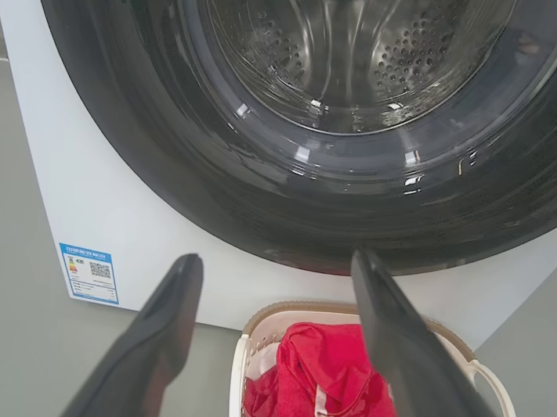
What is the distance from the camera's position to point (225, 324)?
56.4cm

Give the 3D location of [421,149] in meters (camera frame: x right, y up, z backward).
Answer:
(0.137, 0.056, -0.365)

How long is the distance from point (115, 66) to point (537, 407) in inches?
28.94

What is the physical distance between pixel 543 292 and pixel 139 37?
0.88m

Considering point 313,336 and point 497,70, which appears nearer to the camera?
point 497,70

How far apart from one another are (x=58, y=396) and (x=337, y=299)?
37.4cm

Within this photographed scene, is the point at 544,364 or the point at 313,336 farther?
the point at 544,364

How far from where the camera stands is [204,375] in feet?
1.73

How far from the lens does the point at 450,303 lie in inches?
19.13

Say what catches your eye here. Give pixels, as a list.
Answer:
- steel drum [339, 47]

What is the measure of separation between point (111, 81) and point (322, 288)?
0.34 m

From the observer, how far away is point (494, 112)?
1.083 feet

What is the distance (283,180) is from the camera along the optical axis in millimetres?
373

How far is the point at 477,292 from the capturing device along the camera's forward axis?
46.8 cm

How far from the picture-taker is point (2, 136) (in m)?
0.85

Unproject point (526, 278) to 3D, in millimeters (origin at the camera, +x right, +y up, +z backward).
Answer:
(290, -82, -445)

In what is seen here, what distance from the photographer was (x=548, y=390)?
0.61 meters
